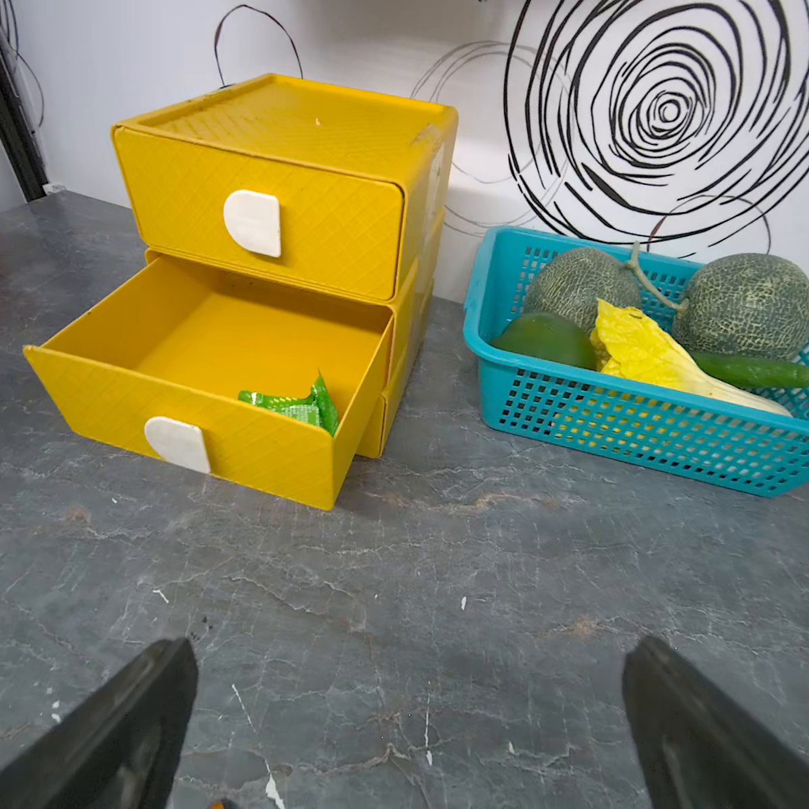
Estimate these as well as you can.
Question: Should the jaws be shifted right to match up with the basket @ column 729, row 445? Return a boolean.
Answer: True

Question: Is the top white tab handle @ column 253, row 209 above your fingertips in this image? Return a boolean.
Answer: True

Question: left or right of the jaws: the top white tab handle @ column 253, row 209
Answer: left

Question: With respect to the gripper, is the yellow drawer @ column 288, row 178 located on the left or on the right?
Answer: left

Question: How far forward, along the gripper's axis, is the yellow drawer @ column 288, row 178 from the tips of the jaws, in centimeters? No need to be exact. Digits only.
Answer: 23

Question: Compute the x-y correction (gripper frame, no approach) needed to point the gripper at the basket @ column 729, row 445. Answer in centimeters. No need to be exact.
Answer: 26 right / 11 down

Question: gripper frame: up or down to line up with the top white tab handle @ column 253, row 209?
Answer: up

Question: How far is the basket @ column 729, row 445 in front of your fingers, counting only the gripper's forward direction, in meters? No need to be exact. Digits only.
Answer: 0.26

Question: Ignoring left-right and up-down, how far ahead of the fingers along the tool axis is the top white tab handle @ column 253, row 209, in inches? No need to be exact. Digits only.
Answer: 9

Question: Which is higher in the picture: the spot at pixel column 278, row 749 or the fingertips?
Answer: The fingertips

